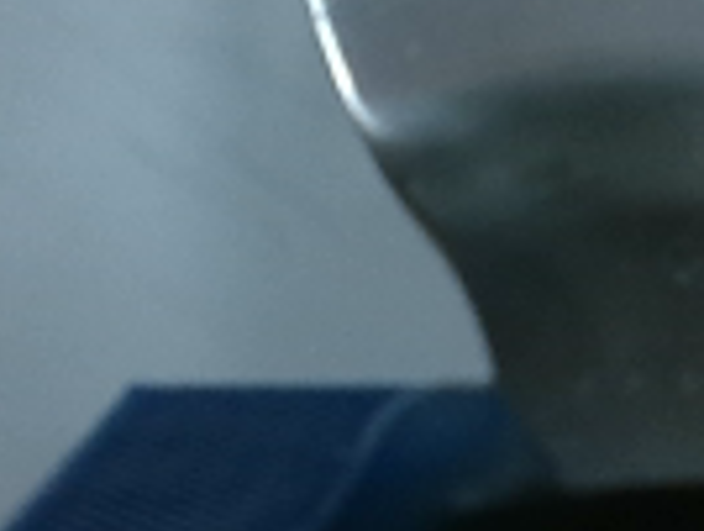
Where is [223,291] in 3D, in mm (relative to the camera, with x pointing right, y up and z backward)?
(-14, -3, -173)

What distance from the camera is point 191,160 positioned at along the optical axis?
180 millimetres

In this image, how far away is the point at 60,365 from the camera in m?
0.172

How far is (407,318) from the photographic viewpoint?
169mm

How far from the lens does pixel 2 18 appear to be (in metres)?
0.191

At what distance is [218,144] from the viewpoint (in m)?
0.180

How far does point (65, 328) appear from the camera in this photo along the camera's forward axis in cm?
17.4

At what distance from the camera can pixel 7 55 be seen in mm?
188

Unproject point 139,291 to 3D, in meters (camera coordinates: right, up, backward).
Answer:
(-0.022, -0.003, -0.174)

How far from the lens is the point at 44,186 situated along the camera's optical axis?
7.12 inches

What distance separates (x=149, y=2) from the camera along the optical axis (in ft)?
0.619

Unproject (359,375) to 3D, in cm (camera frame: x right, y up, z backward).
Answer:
(0.1, -1.1, -16.7)

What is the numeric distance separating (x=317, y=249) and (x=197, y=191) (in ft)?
0.051
